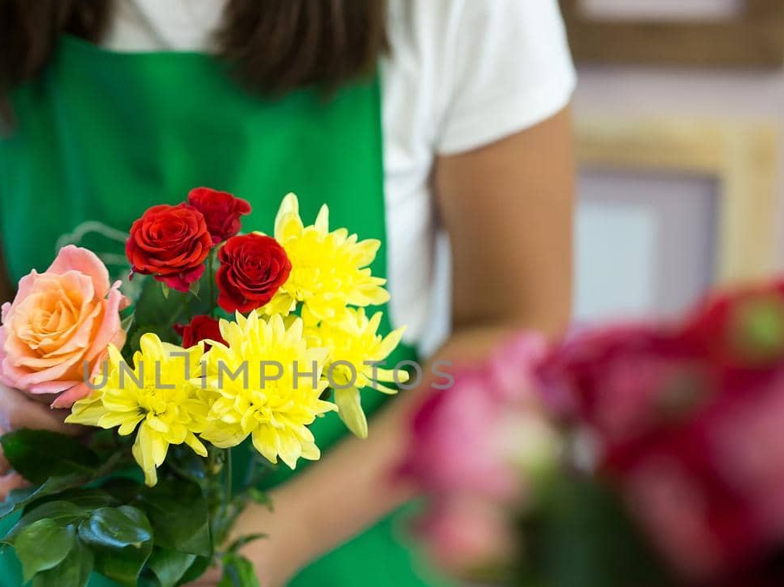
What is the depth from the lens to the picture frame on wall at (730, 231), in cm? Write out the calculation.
Opposite edges: (577, 215), (775, 215)
Physical span across the view ≈ 21.2 cm
Span in the image = 775 - 577 = 198 px
Focal length ≈ 1120 px
Depth = focal length * physical span / span in the image = 1120 * 21.2 / 198 = 119.9 cm
